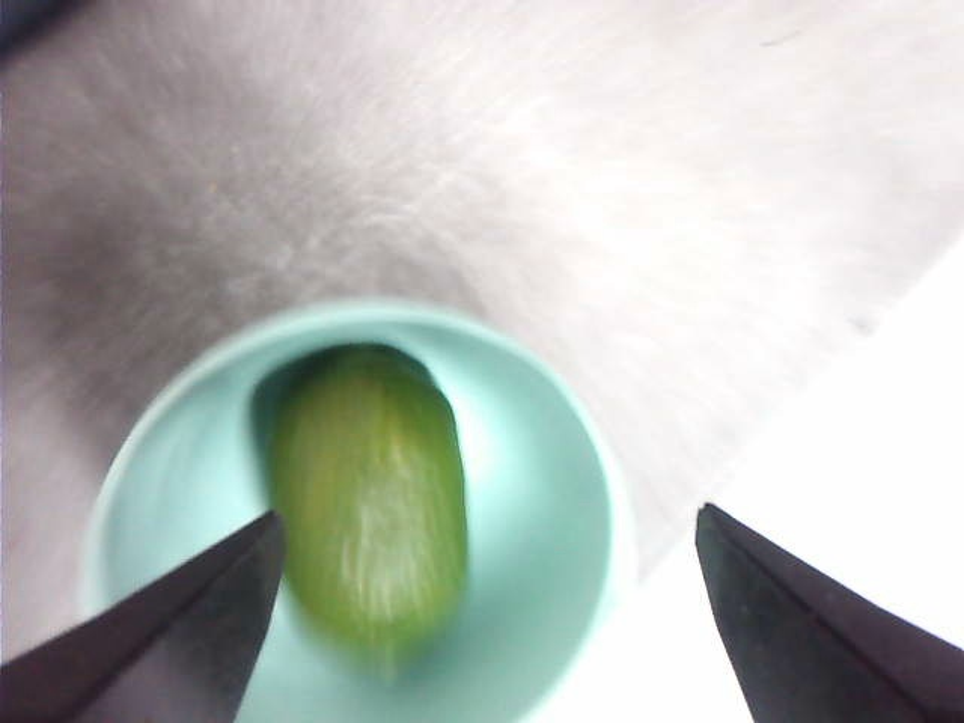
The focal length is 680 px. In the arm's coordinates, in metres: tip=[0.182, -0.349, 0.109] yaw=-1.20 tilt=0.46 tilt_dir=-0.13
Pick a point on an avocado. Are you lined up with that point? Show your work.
Avocado: pixel (369, 521)
Spot straight below the gripper: (455, 491)
Error right in the picture ≈ -0.021 m
Error up in the picture ≈ -0.006 m
Picture right, in the arm's axes = (cos(yaw), sin(yaw)) = (cos(-1.20), sin(-1.20)) = (0.362, -0.932)
Picture up, in the arm's axes = (-sin(yaw), cos(yaw)) = (0.932, 0.362)
Move = error right × picture right + error up × picture up = -0.021 × (0.362, -0.932) + (-0.006) × (0.932, 0.362) = (-0.013, 0.017) m
New position = tip + move = (0.182, -0.349) + (-0.013, 0.017) = (0.169, -0.332) m
Distance to move = √((-0.013)² + 0.017²) = 0.021 m
Lined up (within 0.02 m)? 0.021 ≥ 0.02, so no
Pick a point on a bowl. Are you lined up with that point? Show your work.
Bowl: pixel (558, 497)
Spot straight below the gripper: (455, 491)
Error right in the picture ≈ 0.030 m
Error up in the picture ≈ -0.005 m
Picture right, in the arm's axes = (cos(yaw), sin(yaw)) = (cos(-1.20), sin(-1.20)) = (0.362, -0.932)
Picture up, in the arm's axes = (-sin(yaw), cos(yaw)) = (0.932, 0.362)
Move = error right × picture right + error up × picture up = 0.030 × (0.362, -0.932) + (-0.005) × (0.932, 0.362) = (0.006, -0.030) m
New position = tip + move = (0.182, -0.349) + (0.006, -0.030) = (0.188, -0.379) m
Distance to move = √(0.006² + (-0.030)²) = 0.031 m
Lined up (within 0.02 m)? 0.031 ≥ 0.02, so no
